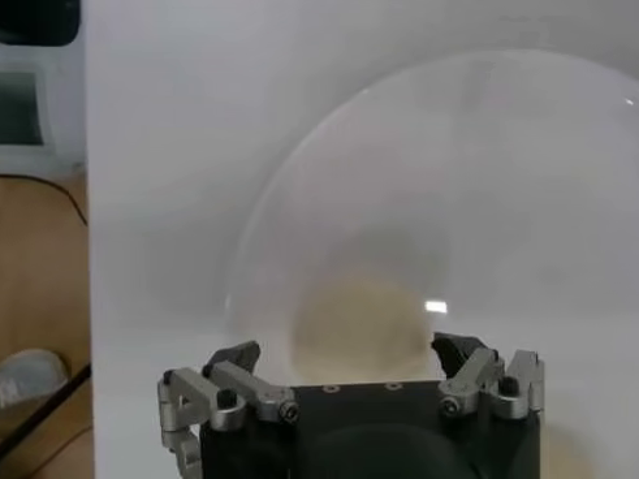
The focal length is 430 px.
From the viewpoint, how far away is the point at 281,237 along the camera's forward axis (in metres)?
0.24

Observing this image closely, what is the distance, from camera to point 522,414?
14.3 centimetres

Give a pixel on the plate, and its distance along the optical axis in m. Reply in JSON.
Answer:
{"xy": [491, 182], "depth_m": 0.250}

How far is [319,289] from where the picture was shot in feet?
0.83

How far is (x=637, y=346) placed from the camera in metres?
0.26

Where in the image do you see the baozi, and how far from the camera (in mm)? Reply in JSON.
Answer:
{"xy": [354, 323], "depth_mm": 255}

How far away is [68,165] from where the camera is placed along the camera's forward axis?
2.521ft

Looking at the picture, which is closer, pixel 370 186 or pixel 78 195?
pixel 370 186

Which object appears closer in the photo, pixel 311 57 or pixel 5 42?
pixel 311 57

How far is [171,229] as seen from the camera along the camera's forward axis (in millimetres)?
253

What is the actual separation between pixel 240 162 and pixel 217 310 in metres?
0.09

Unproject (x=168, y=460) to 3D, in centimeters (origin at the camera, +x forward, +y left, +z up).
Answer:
(26.1, 9.3, -13.6)

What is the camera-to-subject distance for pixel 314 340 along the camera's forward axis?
0.836 ft

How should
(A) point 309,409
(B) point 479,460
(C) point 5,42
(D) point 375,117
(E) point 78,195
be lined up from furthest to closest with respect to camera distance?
(E) point 78,195 → (C) point 5,42 → (D) point 375,117 → (A) point 309,409 → (B) point 479,460

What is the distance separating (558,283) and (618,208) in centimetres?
5.6

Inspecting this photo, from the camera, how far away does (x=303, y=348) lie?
25.5cm

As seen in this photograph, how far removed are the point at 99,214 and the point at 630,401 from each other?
345mm

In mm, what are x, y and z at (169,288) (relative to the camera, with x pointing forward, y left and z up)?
(255, 89, -29)

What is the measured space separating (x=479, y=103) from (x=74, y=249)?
95.4cm
